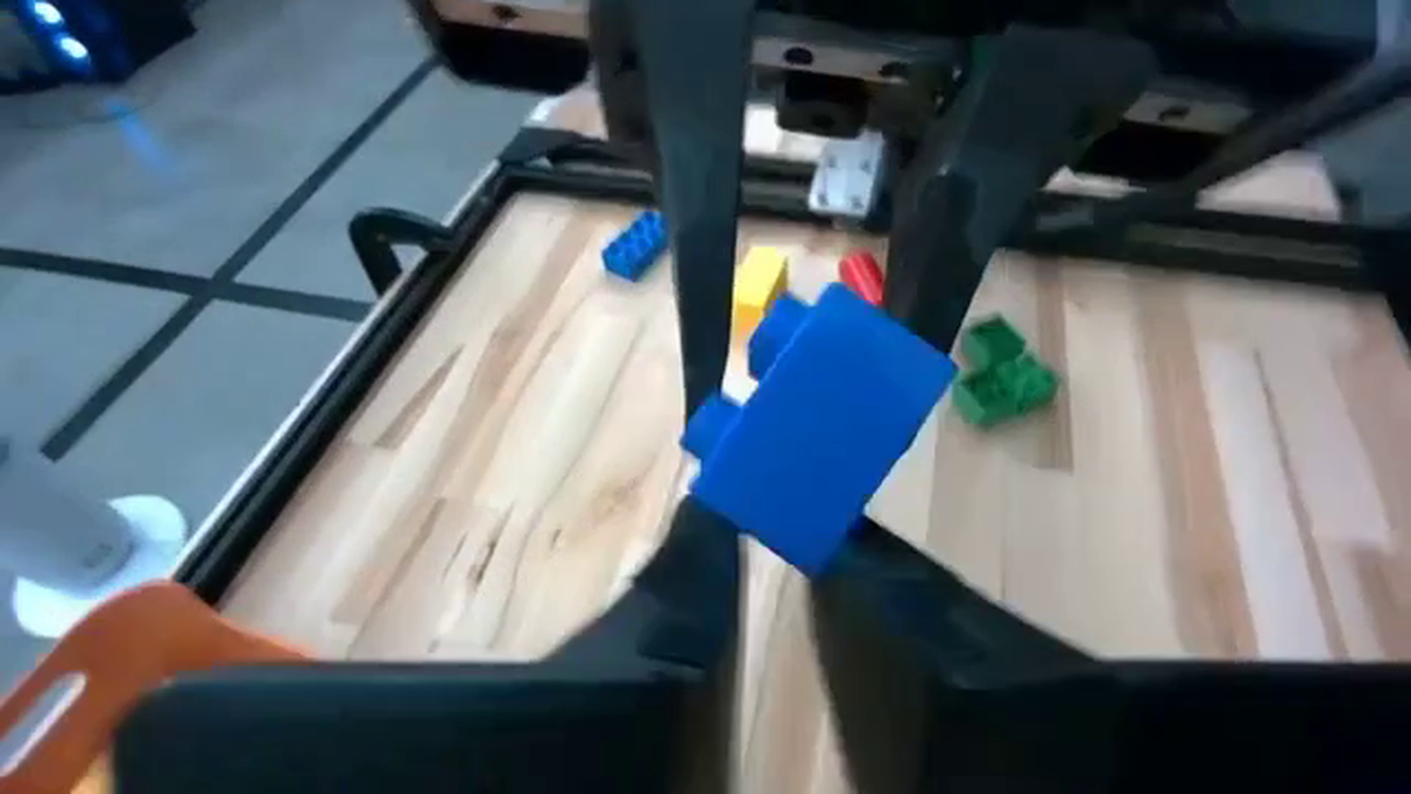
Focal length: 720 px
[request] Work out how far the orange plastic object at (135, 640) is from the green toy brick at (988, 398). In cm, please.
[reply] approx. 49.8 cm
